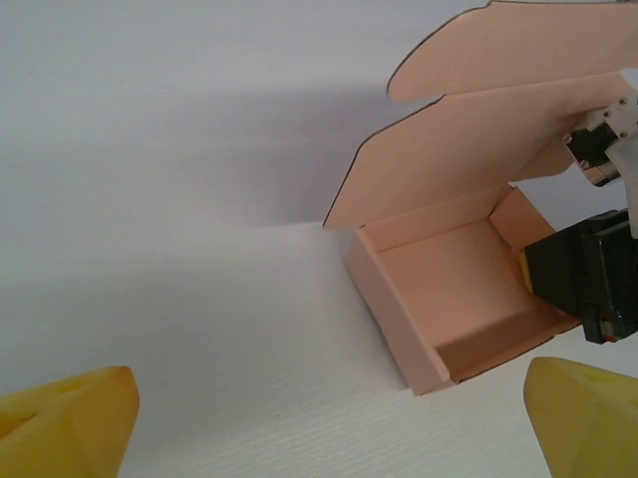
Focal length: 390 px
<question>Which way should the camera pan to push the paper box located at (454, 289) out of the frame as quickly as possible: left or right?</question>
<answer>left</answer>
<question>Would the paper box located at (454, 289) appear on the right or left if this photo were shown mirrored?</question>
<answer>left</answer>
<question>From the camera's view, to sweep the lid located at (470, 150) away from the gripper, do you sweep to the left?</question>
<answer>no</answer>
